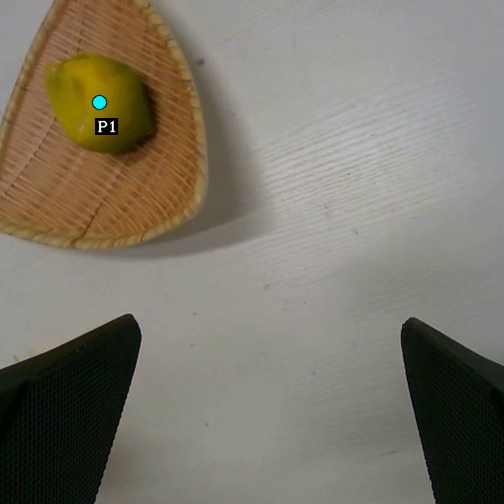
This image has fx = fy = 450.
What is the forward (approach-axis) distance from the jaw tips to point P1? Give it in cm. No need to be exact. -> About 20cm
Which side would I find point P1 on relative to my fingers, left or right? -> Left
